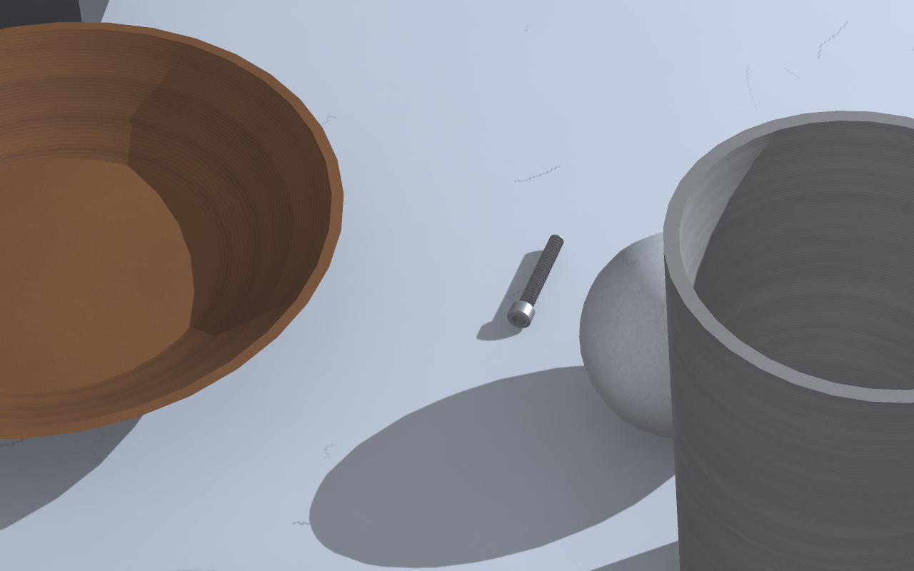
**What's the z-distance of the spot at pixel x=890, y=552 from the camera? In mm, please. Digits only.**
408

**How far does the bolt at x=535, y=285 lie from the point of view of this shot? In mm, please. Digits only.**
539

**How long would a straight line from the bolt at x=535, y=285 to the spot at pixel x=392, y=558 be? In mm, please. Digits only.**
89

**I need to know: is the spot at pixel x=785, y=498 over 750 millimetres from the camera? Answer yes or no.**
No.

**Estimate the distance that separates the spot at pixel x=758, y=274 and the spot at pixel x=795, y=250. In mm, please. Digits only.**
9

